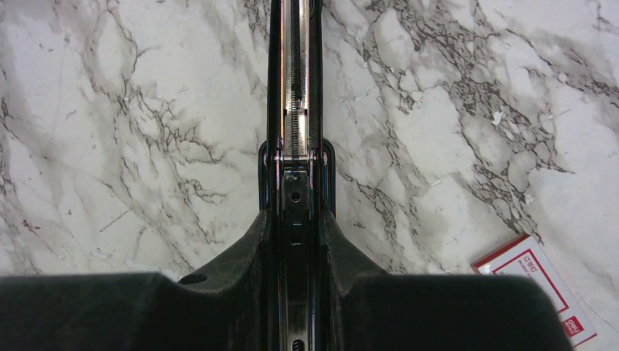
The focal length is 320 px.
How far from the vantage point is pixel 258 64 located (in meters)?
0.21

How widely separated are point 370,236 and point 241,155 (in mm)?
102

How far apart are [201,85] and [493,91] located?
0.19 metres

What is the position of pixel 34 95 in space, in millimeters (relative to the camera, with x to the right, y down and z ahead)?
(-203, -60, 229)

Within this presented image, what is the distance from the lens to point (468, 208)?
20.4 centimetres

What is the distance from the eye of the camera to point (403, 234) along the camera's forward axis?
8.16 inches

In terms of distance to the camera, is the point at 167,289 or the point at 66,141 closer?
the point at 167,289

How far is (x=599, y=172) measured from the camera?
19.7 cm

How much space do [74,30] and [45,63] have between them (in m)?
0.03

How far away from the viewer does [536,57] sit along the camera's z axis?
20.0 centimetres

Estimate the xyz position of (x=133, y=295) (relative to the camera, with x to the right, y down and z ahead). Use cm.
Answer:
(-1.8, 1.2, 3.2)

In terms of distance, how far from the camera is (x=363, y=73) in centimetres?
20.9

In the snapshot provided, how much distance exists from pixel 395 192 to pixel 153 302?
0.622 feet

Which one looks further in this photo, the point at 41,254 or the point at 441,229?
the point at 41,254

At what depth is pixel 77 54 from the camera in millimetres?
226

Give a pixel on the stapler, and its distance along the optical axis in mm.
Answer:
[295,140], 131 mm

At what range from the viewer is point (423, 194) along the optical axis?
8.11 inches

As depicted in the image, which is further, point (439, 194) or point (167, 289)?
point (439, 194)
